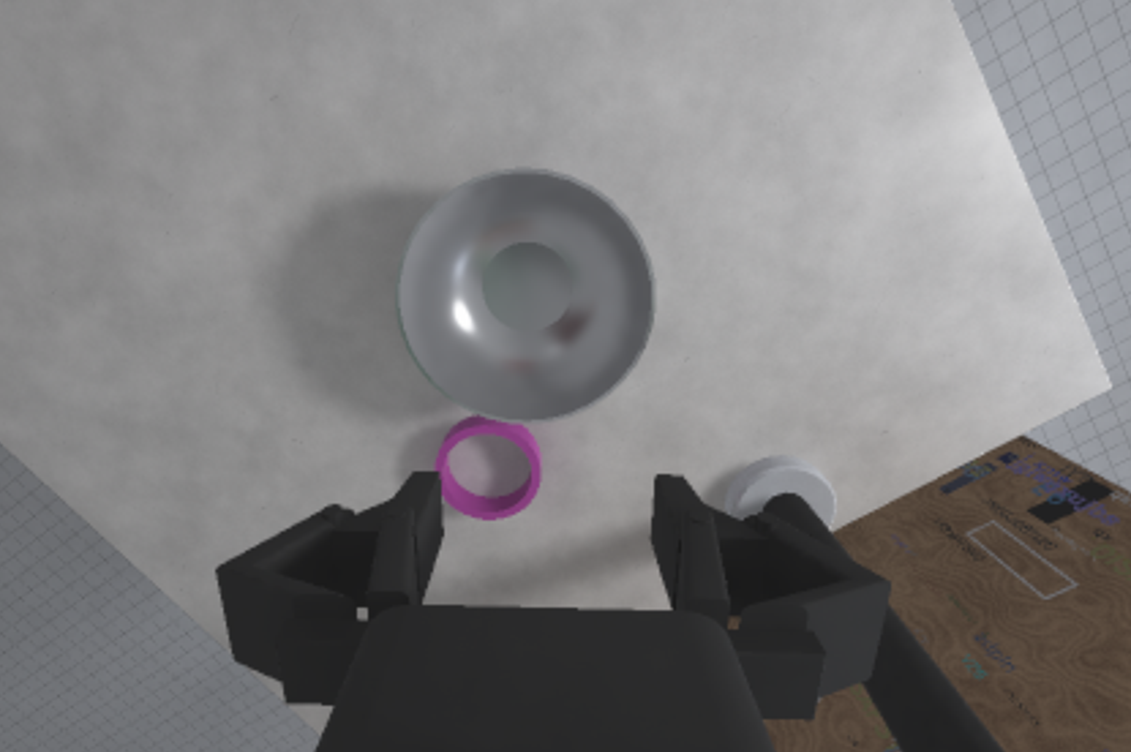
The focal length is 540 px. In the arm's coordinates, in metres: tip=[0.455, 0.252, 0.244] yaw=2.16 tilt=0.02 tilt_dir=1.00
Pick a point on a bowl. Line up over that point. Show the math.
Bowl: pixel (524, 295)
Where the gripper would land: (544, 293)
Gap right in the image ≈ -0.016 m
Gap up in the image ≈ -0.002 m
Image right, in the arm's axes = (cos(yaw), sin(yaw)) = (cos(2.16), sin(2.16)) = (-0.556, 0.831)
Image up, in the arm's axes = (-sin(yaw), cos(yaw)) = (-0.831, -0.556)
Move = gap right × image right + gap up × image up = -0.016 × (-0.556, 0.831) + (-0.002) × (-0.831, -0.556) = (0.011, -0.012) m
New position = tip + move = (0.455, 0.252) + (0.011, -0.012) = (0.466, 0.240) m
Length of the move = √(0.011² + (-0.012)²) = 0.016 m
Lined up to begin with (within 0.02 m)? 0.016 < 0.02, so yes
